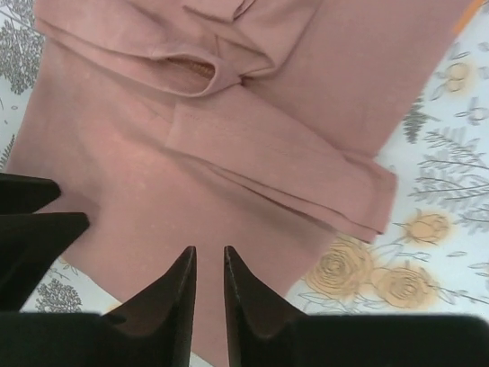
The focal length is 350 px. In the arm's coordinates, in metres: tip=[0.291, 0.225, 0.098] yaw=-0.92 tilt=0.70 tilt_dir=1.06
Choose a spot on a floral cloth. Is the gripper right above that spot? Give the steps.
Floral cloth: at (434, 263)
Spot straight below the gripper: (246, 214)
Offset right in the image ≈ 0.108 m
Offset up in the image ≈ -0.025 m
Image right, in the arm's axes = (cos(yaw), sin(yaw)) = (cos(-0.92), sin(-0.92)) = (0.606, -0.796)
Image up, in the arm's axes = (-sin(yaw), cos(yaw)) = (0.796, 0.606)
Move = offset right * image right + offset up * image up = 0.108 * (0.606, -0.796) + (-0.025) * (0.796, 0.606) = (0.046, -0.101) m
New position = tip + move = (0.291, 0.225) + (0.046, -0.101) = (0.337, 0.124) m
Length of the move = sqrt(0.046^2 + (-0.101)^2) = 0.111 m
Lined up (within 0.02 m)? 0.111 >= 0.02, so no
